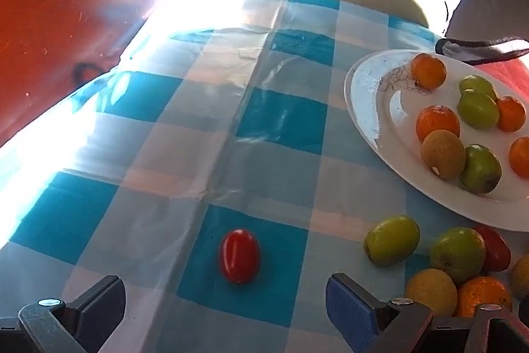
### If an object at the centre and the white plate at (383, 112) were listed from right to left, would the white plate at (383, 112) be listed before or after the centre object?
Before

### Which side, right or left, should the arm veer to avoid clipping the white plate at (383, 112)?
Left

